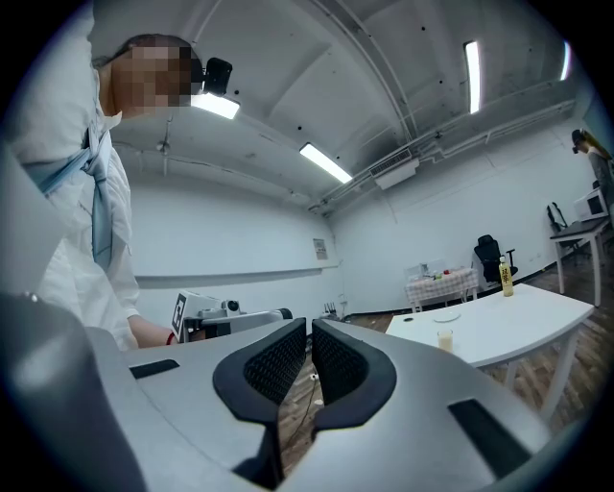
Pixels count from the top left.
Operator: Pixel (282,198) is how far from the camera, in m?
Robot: Depth: 3.112 m.
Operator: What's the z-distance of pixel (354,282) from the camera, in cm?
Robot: Approximately 369.4 cm.
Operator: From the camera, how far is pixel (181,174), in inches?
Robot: Estimated at 71.0 in.
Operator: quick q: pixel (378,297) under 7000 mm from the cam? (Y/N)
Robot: Y
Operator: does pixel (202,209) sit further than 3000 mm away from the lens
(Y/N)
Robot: N
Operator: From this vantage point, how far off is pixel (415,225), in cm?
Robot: It's 271.7 cm away.
